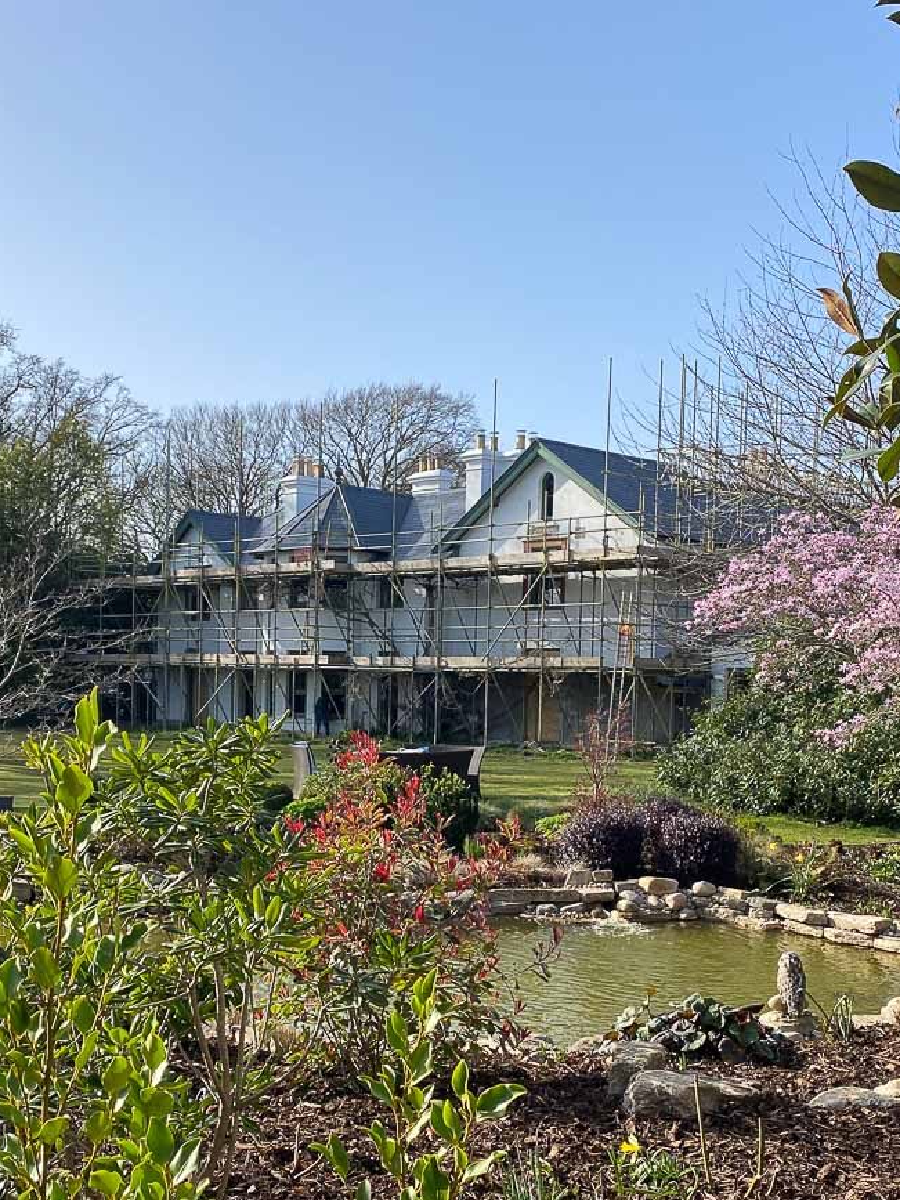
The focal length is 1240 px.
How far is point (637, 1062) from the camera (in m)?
4.934
